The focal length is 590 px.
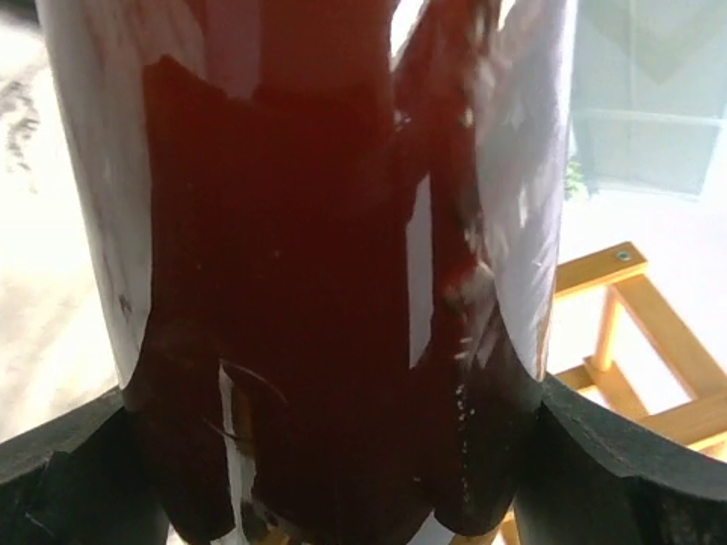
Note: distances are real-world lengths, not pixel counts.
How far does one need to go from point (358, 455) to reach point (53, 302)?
0.174 metres

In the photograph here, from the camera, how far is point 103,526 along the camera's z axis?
9.2cm

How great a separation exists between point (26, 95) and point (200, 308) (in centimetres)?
15.6

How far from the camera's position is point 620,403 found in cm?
39.8

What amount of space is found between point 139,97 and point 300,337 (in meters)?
0.033

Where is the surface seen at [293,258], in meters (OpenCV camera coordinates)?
(-0.008, -0.002, 0.068)

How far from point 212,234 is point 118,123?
16mm

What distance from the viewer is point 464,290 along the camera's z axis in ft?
0.249

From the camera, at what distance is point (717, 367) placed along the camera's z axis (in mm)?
295

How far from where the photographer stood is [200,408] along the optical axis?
8.2 cm

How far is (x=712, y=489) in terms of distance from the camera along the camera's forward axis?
60 mm

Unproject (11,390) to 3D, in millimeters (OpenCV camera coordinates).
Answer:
(-124, 42, 208)

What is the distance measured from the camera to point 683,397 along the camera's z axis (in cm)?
55.8

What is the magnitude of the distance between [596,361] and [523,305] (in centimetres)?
35.7

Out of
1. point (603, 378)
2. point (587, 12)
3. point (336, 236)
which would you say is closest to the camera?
point (336, 236)

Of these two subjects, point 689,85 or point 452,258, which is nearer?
point 452,258

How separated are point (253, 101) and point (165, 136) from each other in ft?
0.038

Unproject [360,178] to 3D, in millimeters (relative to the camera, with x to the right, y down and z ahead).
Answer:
(0, -10, 65)

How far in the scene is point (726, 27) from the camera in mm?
233

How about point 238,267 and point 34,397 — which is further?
point 34,397

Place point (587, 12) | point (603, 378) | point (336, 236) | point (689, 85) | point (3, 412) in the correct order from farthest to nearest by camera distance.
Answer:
point (603, 378) → point (689, 85) → point (587, 12) → point (3, 412) → point (336, 236)

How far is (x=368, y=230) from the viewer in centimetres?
6.8

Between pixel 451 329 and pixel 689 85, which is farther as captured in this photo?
pixel 689 85
